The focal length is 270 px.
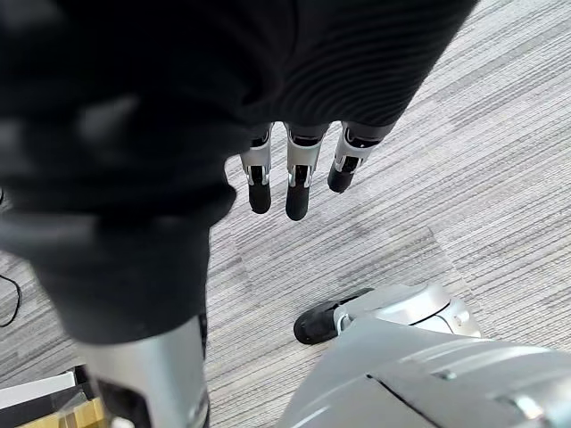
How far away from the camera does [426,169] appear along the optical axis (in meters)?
0.534

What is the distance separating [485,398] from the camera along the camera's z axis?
9.6 cm

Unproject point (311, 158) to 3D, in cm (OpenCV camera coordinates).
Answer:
(2.0, -3.9, 15.6)

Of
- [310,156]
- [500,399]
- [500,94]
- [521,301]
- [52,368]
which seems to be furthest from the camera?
[52,368]

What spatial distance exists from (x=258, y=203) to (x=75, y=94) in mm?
138

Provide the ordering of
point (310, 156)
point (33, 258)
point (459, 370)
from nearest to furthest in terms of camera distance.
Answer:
1. point (33, 258)
2. point (459, 370)
3. point (310, 156)

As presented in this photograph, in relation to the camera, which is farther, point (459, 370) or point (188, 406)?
point (459, 370)

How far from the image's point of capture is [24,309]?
2.531ft

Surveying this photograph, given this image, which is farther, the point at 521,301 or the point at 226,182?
the point at 521,301

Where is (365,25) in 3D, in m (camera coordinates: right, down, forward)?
(0.017, -0.039, 0.052)

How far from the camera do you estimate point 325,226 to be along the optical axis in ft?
1.880

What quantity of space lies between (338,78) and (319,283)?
0.519 m

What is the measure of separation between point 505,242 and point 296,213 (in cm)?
46.4

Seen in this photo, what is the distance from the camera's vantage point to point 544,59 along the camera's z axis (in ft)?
1.667

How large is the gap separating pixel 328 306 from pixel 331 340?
0.069m

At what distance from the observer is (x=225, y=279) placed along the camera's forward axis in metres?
0.618

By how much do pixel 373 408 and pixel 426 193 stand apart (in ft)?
1.671

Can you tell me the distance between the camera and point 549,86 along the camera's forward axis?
1.631 feet

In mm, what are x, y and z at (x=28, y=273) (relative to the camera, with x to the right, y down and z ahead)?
(-733, 143, 795)

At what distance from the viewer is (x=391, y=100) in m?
0.080

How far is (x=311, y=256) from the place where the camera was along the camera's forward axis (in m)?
0.571

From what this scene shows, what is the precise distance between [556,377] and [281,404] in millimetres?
537

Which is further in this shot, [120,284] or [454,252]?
[454,252]
